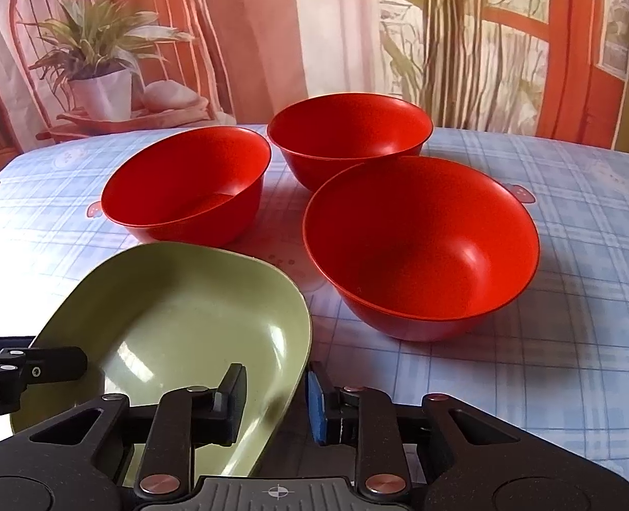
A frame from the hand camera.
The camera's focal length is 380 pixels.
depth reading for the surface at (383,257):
0.23m
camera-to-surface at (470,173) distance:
0.21m
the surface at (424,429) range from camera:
0.08m
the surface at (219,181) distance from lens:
0.29m
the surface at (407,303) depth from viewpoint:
0.21m
